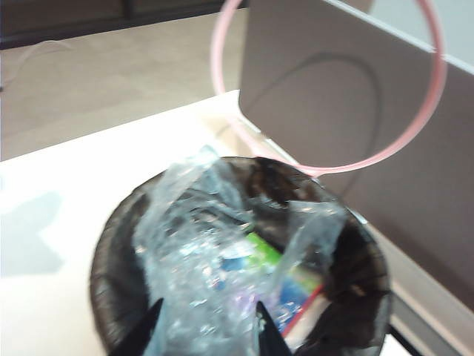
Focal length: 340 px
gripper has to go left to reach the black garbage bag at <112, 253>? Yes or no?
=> Yes.
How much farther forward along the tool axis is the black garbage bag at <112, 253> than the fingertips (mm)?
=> Roughly 140 mm.
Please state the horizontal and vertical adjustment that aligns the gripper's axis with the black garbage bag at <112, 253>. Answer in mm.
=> 100 mm left and 118 mm down.
